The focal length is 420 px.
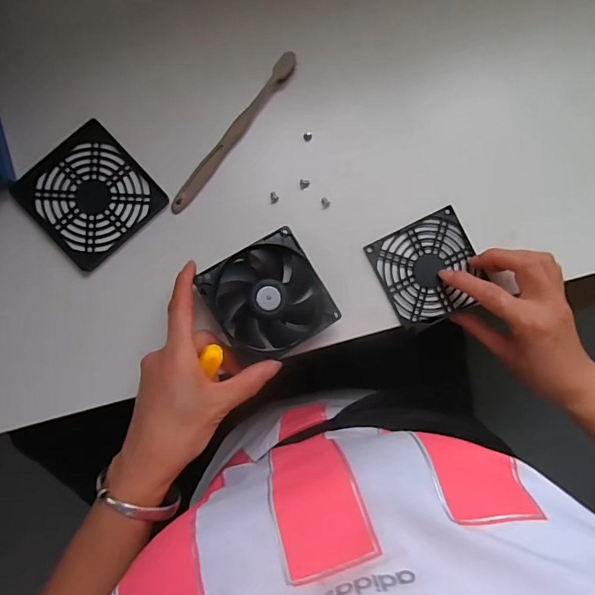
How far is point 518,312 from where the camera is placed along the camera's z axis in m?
0.35

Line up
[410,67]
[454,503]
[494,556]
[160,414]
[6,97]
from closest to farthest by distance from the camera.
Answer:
[494,556] < [454,503] < [160,414] < [6,97] < [410,67]

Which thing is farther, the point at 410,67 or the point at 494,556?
the point at 410,67

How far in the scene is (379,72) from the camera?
40.5 cm

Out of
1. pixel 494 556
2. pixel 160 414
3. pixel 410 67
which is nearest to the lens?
pixel 494 556

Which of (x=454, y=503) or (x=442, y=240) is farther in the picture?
(x=442, y=240)

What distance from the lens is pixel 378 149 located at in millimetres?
404

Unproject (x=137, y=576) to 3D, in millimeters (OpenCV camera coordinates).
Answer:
(-96, 168, 254)

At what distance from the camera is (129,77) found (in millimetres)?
380

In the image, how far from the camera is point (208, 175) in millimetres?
377

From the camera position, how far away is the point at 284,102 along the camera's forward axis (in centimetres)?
38.5

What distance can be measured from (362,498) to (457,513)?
0.175ft

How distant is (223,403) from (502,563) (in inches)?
7.73

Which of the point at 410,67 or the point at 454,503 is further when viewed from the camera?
the point at 410,67

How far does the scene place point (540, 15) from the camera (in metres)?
0.43

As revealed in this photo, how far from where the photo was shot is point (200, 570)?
23.7 cm

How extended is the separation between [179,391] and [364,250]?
0.657ft

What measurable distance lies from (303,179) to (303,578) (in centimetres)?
30.2

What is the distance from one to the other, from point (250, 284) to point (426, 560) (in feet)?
0.76

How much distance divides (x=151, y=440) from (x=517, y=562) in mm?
232

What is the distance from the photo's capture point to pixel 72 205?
0.37m

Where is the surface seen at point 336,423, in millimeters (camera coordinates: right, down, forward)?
(39, 126, 423)

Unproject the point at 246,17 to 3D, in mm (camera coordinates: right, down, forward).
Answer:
(-47, -258, 390)
